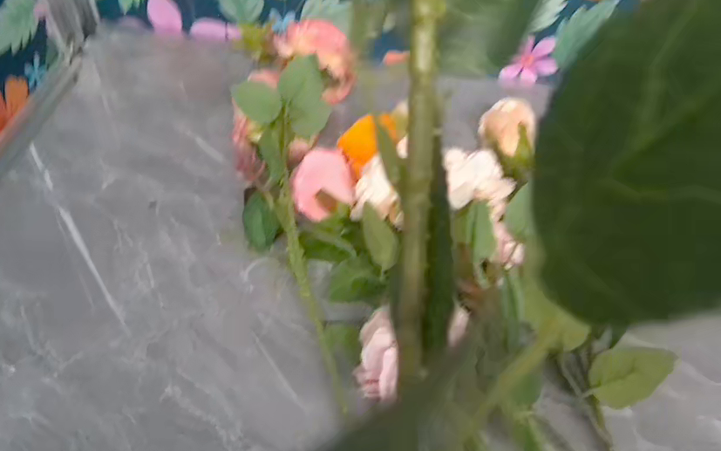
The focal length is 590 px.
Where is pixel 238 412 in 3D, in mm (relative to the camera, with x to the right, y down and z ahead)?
(-74, 107, 365)

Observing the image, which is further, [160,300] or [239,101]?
[239,101]

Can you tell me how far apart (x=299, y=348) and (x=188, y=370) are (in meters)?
0.07

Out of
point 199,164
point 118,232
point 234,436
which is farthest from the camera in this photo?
point 199,164

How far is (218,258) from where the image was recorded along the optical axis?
43.4cm

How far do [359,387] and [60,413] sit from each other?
0.18 meters

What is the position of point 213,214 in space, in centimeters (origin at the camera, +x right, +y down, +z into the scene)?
(-11.4, -0.9, 45.9)

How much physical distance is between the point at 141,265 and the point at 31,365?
3.49 inches

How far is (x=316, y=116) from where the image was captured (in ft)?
1.55

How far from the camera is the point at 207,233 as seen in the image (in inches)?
17.61

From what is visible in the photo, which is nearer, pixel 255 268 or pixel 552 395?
pixel 552 395

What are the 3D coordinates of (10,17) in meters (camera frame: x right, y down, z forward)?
(-0.335, -0.188, 0.569)

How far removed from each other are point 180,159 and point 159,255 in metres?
0.09

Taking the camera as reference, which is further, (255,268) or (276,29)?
(276,29)

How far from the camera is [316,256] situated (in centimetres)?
43.1

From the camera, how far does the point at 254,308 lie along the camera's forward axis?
409 millimetres

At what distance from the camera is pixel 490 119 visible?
485 millimetres

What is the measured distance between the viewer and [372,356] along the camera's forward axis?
34.3 cm

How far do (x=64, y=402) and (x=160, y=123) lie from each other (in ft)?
0.79

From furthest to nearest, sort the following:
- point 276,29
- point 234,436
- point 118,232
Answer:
1. point 276,29
2. point 118,232
3. point 234,436

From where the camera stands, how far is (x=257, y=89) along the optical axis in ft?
1.49

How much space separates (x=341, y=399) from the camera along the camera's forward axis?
36.8cm

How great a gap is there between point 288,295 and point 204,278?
0.06 m
